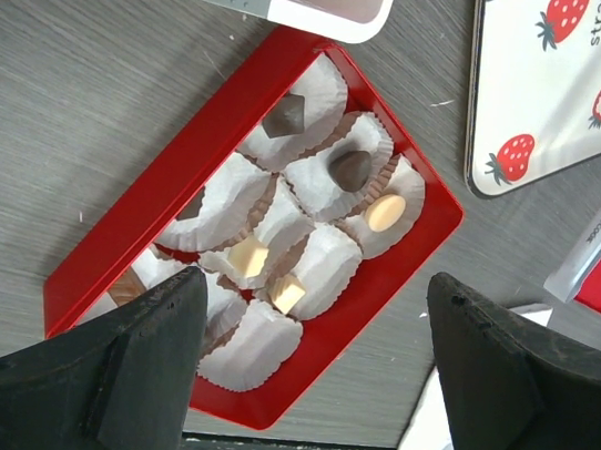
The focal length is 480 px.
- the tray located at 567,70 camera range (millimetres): 453
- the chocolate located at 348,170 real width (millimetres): 32
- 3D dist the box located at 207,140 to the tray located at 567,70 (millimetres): 359
